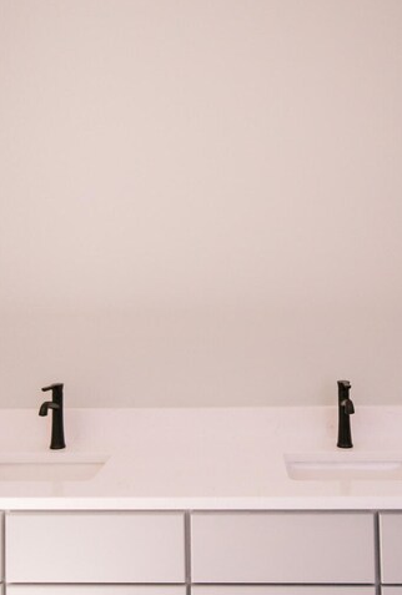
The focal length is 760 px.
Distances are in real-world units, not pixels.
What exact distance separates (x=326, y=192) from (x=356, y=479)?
0.87 metres

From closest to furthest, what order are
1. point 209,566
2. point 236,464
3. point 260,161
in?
point 209,566 < point 236,464 < point 260,161

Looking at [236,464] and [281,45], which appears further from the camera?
[281,45]

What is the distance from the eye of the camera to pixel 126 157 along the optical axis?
2373mm

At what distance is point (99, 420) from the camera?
7.57 feet

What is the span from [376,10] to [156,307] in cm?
112

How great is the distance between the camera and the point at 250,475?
1.86 m

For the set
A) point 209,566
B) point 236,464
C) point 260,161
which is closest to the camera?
point 209,566

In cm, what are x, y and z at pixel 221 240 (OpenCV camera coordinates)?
(6, -17, 234)

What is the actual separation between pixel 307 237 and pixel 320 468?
0.70m

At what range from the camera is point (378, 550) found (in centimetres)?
168

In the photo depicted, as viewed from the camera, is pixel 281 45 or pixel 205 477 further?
pixel 281 45

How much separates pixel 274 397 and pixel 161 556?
2.47ft

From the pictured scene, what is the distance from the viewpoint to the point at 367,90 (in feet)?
7.73

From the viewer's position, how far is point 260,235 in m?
2.34

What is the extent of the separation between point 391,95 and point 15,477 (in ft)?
5.23

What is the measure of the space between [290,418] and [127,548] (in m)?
0.76

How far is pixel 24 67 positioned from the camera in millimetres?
2406

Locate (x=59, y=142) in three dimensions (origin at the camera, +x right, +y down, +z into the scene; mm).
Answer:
(-440, -477, 2389)

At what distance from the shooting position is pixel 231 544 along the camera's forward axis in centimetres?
169

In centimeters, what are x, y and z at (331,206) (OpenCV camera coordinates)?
(40, -27, 234)

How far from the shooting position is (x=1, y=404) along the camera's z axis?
2354 mm

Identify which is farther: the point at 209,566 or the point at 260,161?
the point at 260,161
